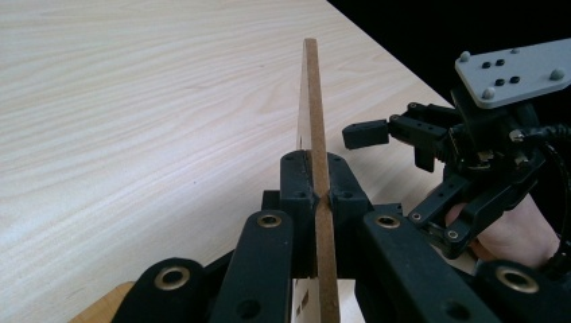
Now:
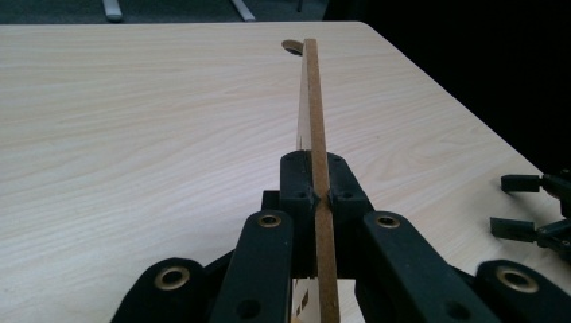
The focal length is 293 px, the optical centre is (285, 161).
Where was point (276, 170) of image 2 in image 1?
[113, 108]
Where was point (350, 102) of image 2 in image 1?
[231, 29]
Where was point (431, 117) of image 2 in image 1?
[330, 45]
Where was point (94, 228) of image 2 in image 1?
out of view
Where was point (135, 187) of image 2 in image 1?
out of view
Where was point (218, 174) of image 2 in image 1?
[13, 117]
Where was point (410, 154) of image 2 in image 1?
[300, 83]
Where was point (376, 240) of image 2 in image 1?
on the gripper
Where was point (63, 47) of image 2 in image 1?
out of view
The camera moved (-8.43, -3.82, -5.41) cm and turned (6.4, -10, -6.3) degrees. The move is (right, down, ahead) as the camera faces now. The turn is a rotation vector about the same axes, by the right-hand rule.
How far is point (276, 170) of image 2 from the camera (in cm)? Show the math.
In image 1: (113, 108)
Lens distortion: small
Corrected for the turn = (113, 108) rotated by (-6.4, 10, 6.3) degrees = (182, 130)
Disparity in x = 182 - 276 = -94 px
Pixels from centre = 182 - 285 = -103 px
Depth = (focal length · move right - pixels from centre · move ahead) / disparity = (293 · (-8.43) - (-103) · (-5.41)) / (-94) = (-2469.99 - 557.23) / (-94) = -3027.22 / (-94) = 32.2 cm
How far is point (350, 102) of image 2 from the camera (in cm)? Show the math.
In image 1: (231, 29)
Lens distortion: small
Corrected for the turn = (231, 29) rotated by (-6.4, 10, 6.3) degrees = (296, 66)
Disparity in x = 296 - 350 = -54 px
Pixels from centre = 296 - 285 = 11 px
Depth = (focal length · move right - pixels from centre · move ahead) / disparity = (293 · (-8.43) - 11 · (-5.41)) / (-54) = (-2469.99 - (-59.51)) / (-54) = -2410.48 / (-54) = 44.6 cm
